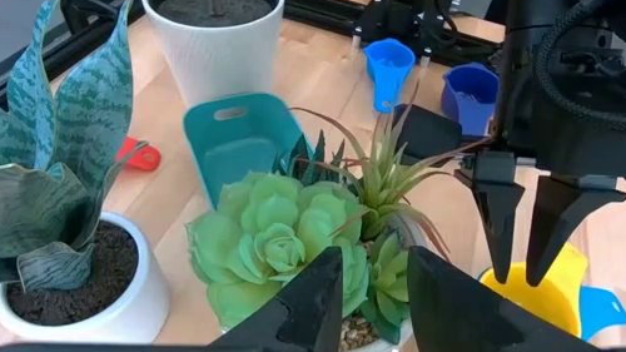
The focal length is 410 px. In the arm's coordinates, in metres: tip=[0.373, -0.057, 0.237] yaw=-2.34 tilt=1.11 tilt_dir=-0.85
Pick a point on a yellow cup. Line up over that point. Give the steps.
Yellow cup: pixel (550, 300)
Going straight down, the gripper lands: below the picture
Offset right in the picture ≈ 0.201 m
Offset up in the picture ≈ 0.103 m
Picture right, in the arm's axes = (cos(yaw), sin(yaw)) = (cos(-2.34), sin(-2.34)) = (-0.696, -0.718)
Picture up, in the arm's axes = (-sin(yaw), cos(yaw)) = (0.718, -0.696)
Move = offset right * picture right + offset up * picture up = 0.201 * (-0.696, -0.718) + 0.103 * (0.718, -0.696) = (-0.066, -0.216) m
Target = tip + move = (0.373, -0.057) + (-0.066, -0.216) = (0.307, -0.273) m
Distance to move = sqrt((-0.066)^2 + (-0.216)^2) = 0.226 m
Already lined up (within 0.02 m)? 0.226 >= 0.02, so no
